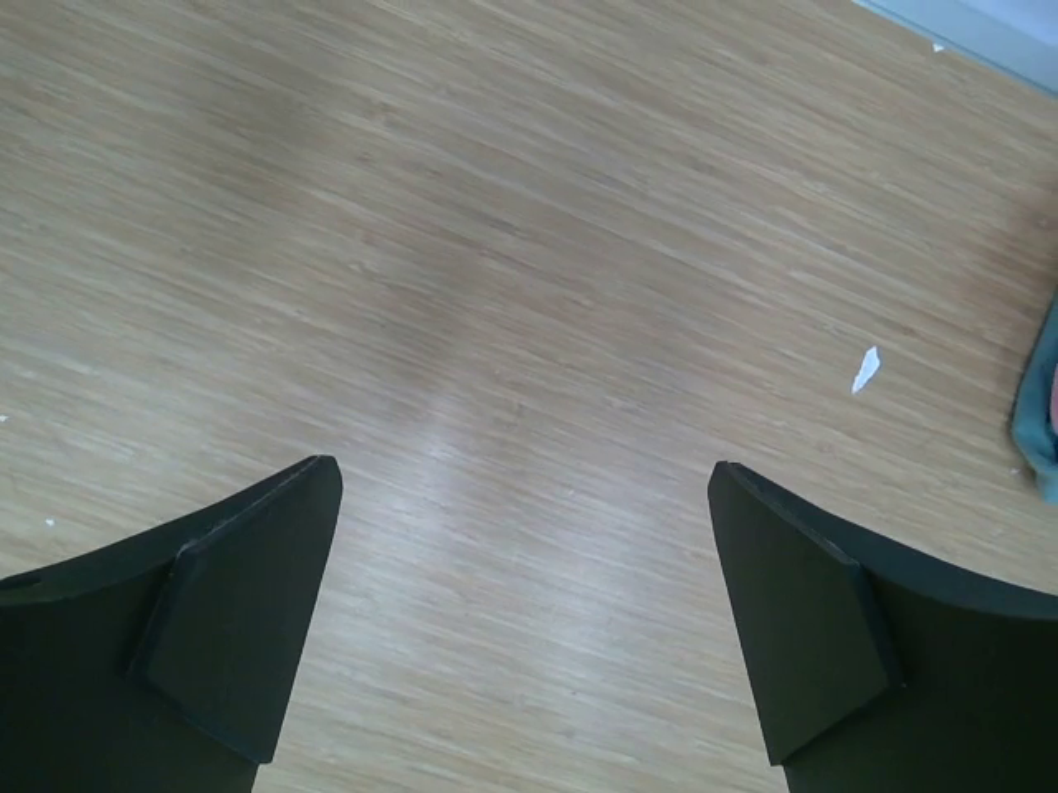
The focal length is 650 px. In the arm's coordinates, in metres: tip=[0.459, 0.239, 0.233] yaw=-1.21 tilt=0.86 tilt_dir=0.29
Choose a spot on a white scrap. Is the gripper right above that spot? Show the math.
White scrap: at (865, 369)
Spot straight below the gripper: (494, 419)
Offset right in the image: about 0.219 m
Offset up in the image: about 0.031 m
Image right, in the arm's axes = (cos(yaw), sin(yaw)) = (cos(-1.21), sin(-1.21)) = (0.353, -0.936)
Image up, in the arm's axes = (-sin(yaw), cos(yaw)) = (0.936, 0.353)
Move = offset right * image right + offset up * image up = 0.219 * (0.353, -0.936) + 0.031 * (0.936, 0.353) = (0.106, -0.194) m
Goal = tip + move = (0.459, 0.239) + (0.106, -0.194) = (0.565, 0.045) m
Distance to move = sqrt(0.106^2 + (-0.194)^2) = 0.221 m
Lined up (within 0.02 m)? 0.221 >= 0.02, so no
